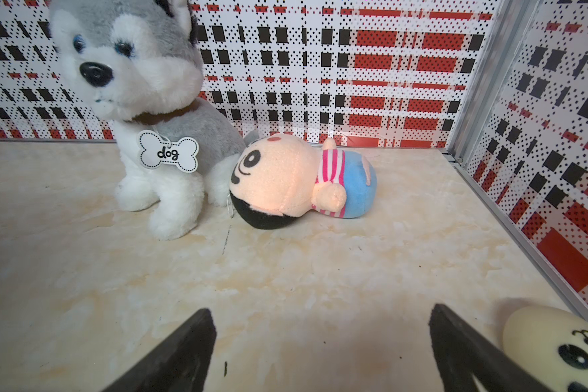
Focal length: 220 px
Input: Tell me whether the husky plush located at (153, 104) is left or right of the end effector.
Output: The husky plush located at (153, 104)? left.
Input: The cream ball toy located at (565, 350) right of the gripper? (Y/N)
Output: Y.
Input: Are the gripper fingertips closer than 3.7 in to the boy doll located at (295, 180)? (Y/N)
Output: N.
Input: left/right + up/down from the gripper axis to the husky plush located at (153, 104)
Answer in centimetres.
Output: The gripper should go 15.9 cm to the left and 6.7 cm up.
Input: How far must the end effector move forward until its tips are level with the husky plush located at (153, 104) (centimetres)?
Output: Looks like 16.1 cm.
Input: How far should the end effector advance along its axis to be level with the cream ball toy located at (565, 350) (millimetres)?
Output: Approximately 30 mm.
